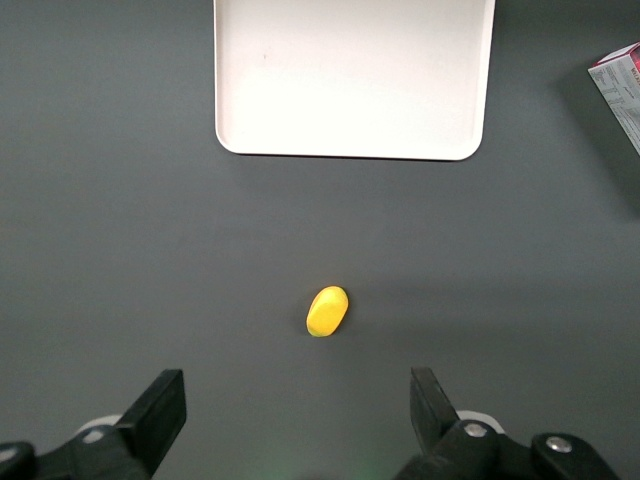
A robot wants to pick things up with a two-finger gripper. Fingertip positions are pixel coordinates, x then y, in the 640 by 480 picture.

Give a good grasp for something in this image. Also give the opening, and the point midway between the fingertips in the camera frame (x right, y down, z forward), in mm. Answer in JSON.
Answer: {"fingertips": [[306, 299], [345, 320]], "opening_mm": 69, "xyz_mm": [5, 99, 593]}

